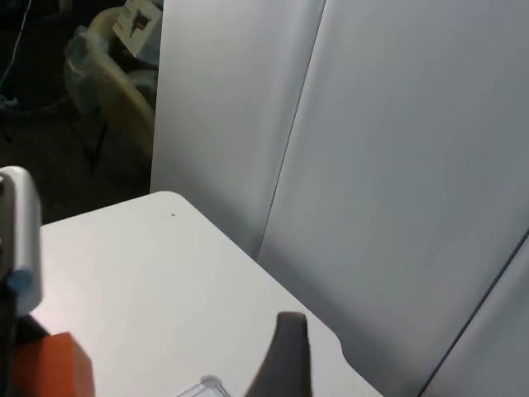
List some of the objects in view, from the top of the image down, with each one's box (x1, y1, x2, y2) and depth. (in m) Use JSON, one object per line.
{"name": "white cardboard box", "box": [113, 0, 162, 65], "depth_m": 1.868}
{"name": "beige plastic chair", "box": [87, 7, 155, 157], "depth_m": 1.964}

